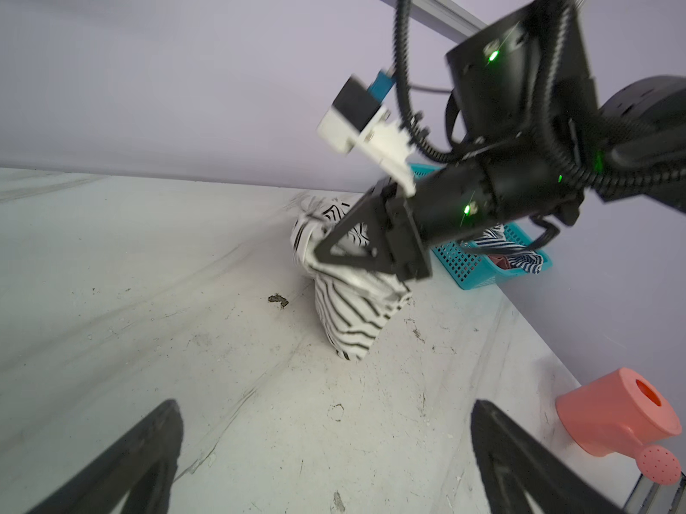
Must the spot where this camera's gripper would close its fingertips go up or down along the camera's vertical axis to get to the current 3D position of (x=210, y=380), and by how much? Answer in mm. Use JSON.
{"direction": "down", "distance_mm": 85}

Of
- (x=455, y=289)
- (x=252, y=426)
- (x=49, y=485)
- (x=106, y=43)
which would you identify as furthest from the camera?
(x=455, y=289)

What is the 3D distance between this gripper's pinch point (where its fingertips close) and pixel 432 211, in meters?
0.171

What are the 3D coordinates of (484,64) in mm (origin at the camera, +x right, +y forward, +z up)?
(88, 184, 114)

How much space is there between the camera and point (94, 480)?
0.201 ft

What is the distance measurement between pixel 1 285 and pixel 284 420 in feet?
1.130

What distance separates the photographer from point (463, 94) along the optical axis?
202 millimetres

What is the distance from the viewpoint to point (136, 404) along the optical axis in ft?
0.949

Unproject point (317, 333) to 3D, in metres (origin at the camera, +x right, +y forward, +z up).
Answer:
(-0.039, 0.436, -0.107)

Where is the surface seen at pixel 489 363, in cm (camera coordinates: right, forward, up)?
(27.0, 55.2, -18.5)

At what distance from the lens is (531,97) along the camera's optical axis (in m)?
0.181

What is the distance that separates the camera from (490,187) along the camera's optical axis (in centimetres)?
21.2

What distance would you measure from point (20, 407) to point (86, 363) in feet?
0.176

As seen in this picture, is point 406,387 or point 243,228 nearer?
point 406,387

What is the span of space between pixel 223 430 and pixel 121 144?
456 mm

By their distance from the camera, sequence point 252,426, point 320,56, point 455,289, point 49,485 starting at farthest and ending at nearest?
point 455,289 > point 320,56 > point 252,426 > point 49,485

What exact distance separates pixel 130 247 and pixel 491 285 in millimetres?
760

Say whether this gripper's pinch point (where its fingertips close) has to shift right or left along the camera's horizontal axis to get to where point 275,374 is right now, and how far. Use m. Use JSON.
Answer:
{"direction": "left", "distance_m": 0.083}

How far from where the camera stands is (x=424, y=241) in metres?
0.237

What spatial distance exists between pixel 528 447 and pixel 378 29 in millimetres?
615

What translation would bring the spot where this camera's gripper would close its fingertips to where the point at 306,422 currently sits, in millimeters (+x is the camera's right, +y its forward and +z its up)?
(-39, 254, -137)

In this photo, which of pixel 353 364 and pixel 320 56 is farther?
pixel 320 56

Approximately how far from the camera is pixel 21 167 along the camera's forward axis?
0.427 meters

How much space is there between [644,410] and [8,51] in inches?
38.35

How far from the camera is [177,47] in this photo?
412 mm

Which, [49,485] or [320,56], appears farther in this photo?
[320,56]

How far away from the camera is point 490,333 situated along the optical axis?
2.004 ft
